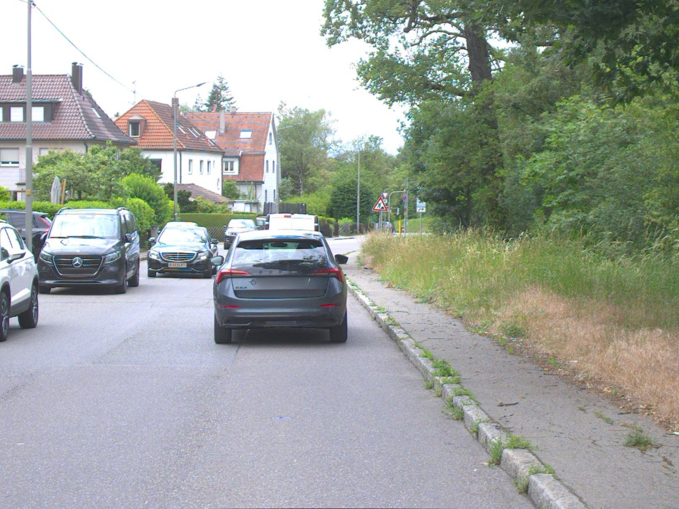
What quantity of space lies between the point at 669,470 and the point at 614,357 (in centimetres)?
529

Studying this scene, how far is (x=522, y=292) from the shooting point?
69.9 feet

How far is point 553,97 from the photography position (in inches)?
1571

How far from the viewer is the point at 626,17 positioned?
1354 cm

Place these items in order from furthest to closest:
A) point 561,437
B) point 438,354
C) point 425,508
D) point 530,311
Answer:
point 530,311, point 438,354, point 561,437, point 425,508

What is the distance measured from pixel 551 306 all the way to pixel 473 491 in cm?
1063

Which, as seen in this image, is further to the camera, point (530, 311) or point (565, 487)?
point (530, 311)

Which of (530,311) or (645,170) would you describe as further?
(645,170)

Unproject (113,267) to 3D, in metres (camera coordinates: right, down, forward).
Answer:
(-4.89, 0.27, 31.39)

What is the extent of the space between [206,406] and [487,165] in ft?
118

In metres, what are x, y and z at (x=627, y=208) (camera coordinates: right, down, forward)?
(5.98, -0.94, 30.26)

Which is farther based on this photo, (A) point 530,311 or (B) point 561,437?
(A) point 530,311

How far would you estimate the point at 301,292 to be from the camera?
1766 cm

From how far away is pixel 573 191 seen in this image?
3569cm

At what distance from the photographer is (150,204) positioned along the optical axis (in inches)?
2480

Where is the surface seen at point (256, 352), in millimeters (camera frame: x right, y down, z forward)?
(-1054, 1239, 18452)

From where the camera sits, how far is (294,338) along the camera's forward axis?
17692mm

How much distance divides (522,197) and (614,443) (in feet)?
111

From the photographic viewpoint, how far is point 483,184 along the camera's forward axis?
166ft

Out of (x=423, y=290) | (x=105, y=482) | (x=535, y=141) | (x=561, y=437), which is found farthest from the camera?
(x=535, y=141)

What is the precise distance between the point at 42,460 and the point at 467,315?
14.1 m

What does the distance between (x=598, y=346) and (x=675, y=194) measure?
532 inches

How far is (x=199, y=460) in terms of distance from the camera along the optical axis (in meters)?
10.1
